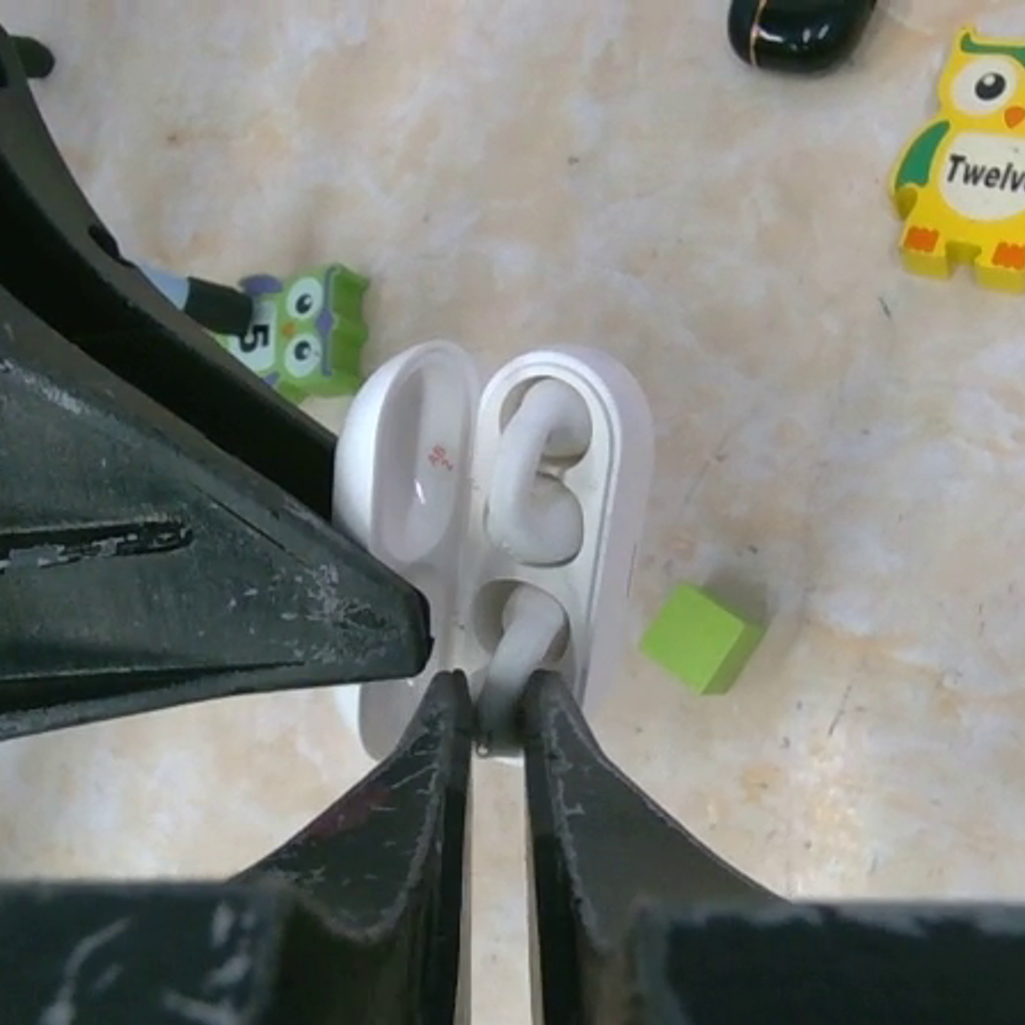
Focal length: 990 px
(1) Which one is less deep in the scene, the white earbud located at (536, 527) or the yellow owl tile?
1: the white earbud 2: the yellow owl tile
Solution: 1
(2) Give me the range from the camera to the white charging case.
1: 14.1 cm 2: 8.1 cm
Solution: 1
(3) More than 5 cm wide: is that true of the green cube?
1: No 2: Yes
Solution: 1
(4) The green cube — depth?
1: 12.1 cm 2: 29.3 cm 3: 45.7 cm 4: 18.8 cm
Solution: 2
